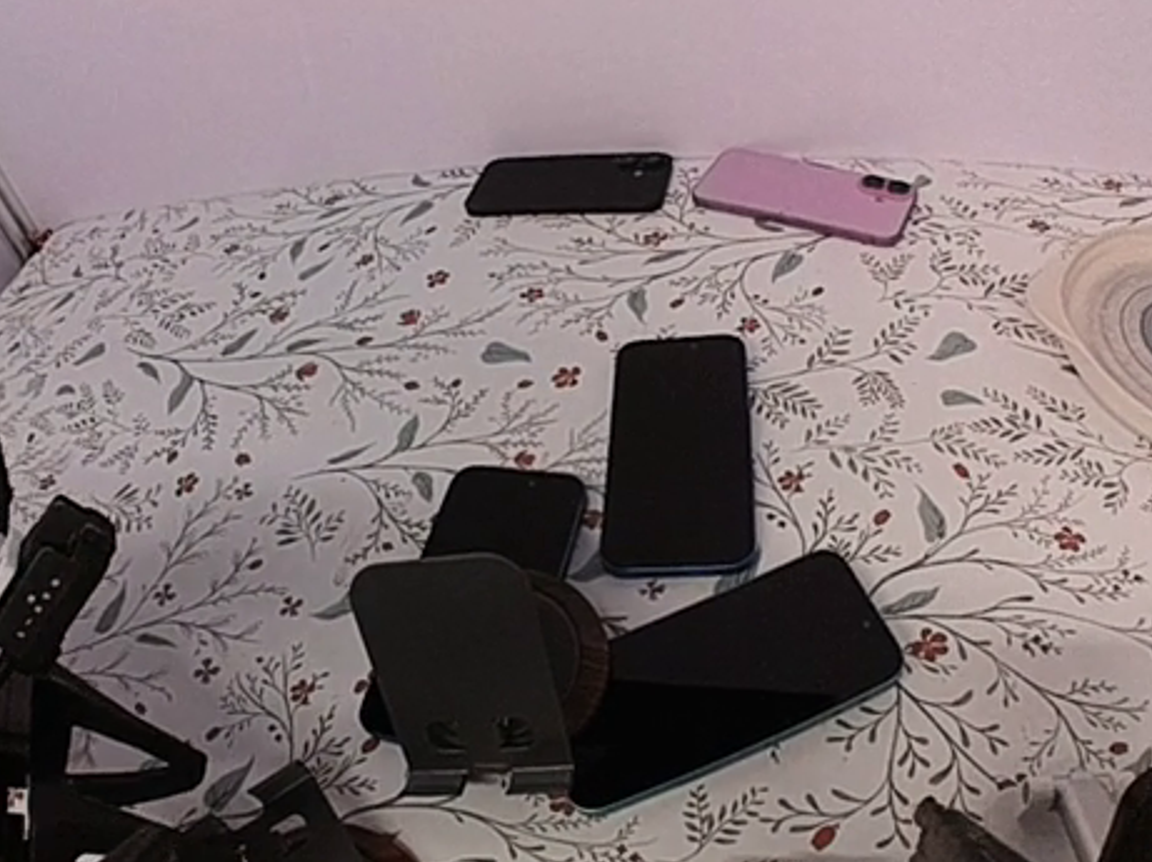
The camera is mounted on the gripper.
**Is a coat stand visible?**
no

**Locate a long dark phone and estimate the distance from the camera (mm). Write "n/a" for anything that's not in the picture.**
(678, 488), 395 millimetres

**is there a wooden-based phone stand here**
yes

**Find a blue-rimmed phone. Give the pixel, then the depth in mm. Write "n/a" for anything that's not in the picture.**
(735, 678), 326 millimetres

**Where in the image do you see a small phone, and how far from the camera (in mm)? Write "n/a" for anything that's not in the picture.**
(506, 520), 402 millimetres

